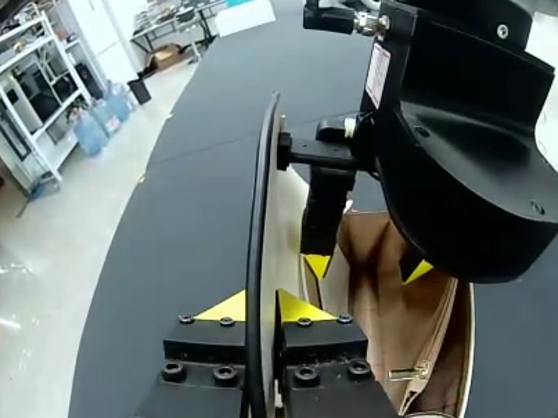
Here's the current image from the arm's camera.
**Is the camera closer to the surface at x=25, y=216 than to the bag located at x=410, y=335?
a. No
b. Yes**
a. No

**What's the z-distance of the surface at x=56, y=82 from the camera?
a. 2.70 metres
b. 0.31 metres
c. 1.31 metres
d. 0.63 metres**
a. 2.70 metres

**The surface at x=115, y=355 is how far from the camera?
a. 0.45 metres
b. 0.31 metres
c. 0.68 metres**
b. 0.31 metres

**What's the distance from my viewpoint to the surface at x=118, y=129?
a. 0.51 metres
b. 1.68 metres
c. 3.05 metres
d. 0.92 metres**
c. 3.05 metres

